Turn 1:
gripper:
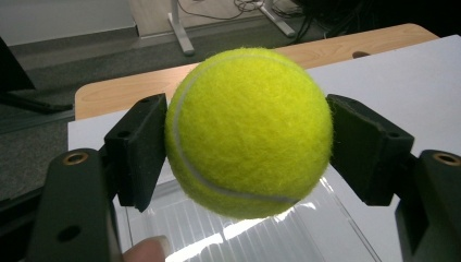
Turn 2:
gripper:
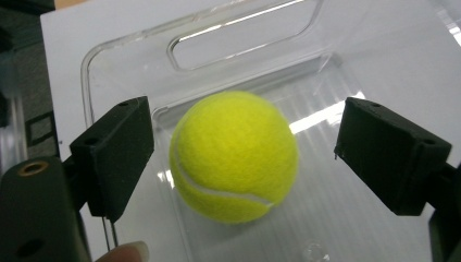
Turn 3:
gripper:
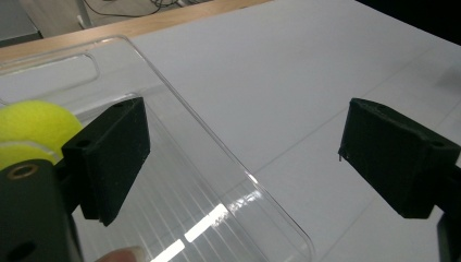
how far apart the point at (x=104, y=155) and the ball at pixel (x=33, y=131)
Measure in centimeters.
About 14.4 cm apart.
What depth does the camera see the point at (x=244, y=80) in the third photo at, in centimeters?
Roughly 33.2 cm.
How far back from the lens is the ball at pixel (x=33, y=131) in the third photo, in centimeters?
Roughly 16.8 cm.
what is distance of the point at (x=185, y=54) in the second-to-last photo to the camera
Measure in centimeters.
Approximately 18.2 cm.
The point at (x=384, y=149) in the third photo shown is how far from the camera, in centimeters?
Close to 7.7 cm.
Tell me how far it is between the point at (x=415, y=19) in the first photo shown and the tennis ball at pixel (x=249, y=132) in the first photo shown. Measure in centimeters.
Around 162.5 cm.
